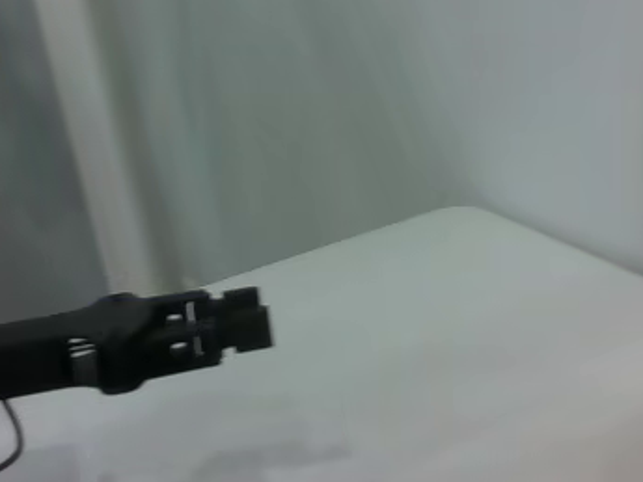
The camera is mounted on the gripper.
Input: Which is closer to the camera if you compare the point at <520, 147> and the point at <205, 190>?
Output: the point at <520, 147>
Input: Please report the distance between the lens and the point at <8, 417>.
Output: ~676 millimetres
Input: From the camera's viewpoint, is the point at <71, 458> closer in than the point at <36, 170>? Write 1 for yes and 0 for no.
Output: 1
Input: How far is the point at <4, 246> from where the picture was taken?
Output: ~1450 millimetres
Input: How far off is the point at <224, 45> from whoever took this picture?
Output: ~1100 millimetres
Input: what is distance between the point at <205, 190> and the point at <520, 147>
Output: ~536 millimetres
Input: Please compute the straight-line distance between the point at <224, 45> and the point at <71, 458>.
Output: ~573 millimetres
